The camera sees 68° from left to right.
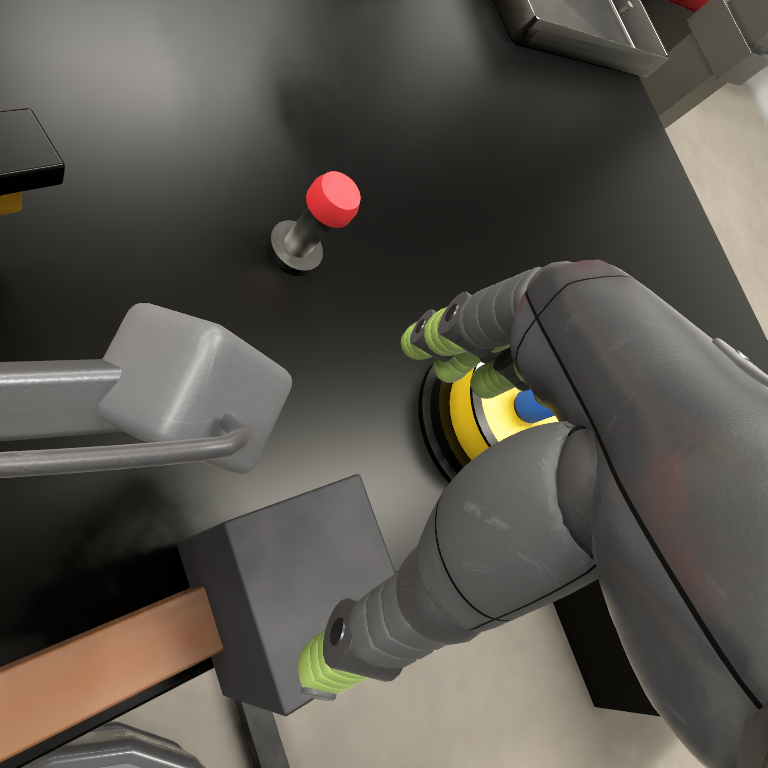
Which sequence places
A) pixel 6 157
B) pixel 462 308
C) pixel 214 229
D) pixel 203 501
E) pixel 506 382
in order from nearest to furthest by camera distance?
pixel 462 308
pixel 506 382
pixel 6 157
pixel 203 501
pixel 214 229

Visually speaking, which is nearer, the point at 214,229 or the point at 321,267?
the point at 214,229

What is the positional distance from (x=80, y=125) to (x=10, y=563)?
0.949 ft

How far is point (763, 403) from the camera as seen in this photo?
0.266ft

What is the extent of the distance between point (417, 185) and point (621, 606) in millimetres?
536

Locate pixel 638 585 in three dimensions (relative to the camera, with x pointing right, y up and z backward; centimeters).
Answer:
(3.4, -2.7, -7.6)

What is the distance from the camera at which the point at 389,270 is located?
508mm

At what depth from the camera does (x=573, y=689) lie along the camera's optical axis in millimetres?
1552

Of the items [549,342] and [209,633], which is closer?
[549,342]

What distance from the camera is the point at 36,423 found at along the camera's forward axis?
92 mm

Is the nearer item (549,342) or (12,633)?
(549,342)

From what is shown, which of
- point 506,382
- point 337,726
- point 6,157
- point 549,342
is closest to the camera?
point 549,342

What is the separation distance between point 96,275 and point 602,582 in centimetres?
36.9

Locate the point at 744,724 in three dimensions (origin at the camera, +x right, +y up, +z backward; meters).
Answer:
(0.040, -0.038, -0.063)

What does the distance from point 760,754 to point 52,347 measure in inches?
14.58

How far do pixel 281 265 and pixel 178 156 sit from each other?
0.360ft

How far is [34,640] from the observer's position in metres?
0.29

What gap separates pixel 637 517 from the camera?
78 millimetres

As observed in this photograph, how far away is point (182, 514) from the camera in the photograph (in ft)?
1.14

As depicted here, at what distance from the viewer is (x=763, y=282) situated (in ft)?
10.57

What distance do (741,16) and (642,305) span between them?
248.2cm

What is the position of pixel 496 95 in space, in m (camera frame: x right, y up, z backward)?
(0.138, 0.353, -0.702)

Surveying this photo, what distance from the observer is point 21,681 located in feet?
0.84
